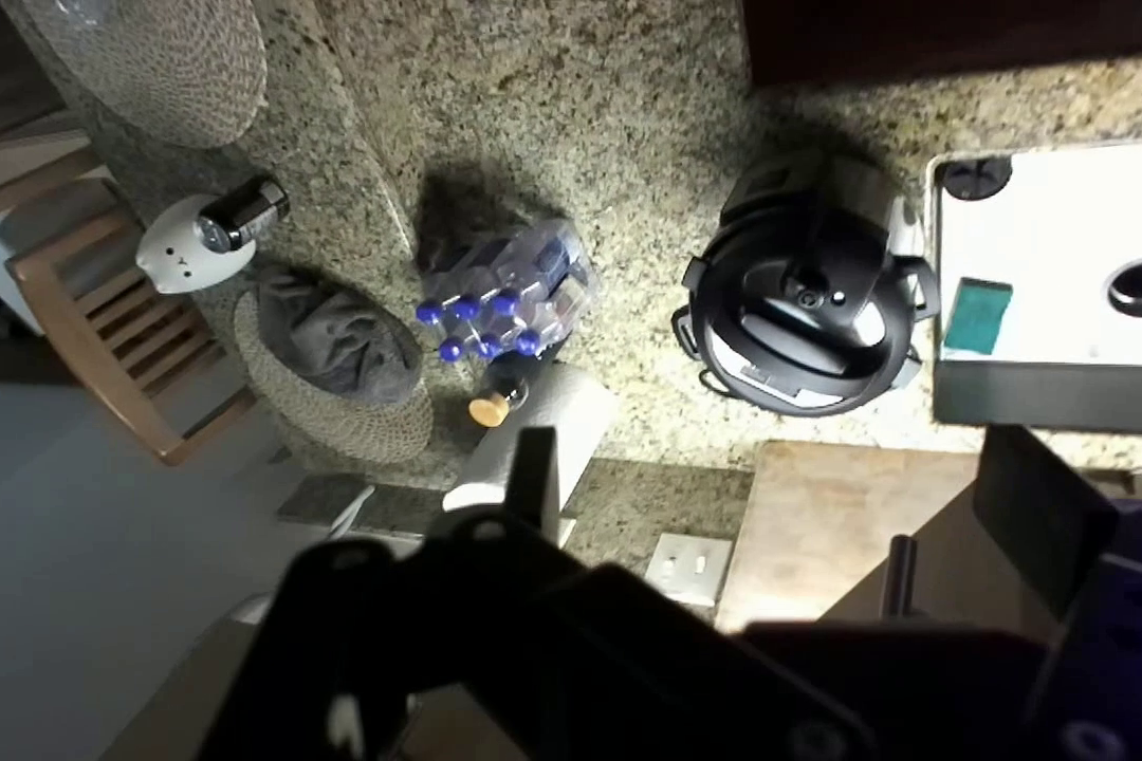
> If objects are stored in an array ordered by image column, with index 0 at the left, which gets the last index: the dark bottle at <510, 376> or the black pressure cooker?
the black pressure cooker
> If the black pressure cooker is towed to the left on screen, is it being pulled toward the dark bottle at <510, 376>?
yes
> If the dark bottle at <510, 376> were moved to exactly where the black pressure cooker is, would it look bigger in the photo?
yes
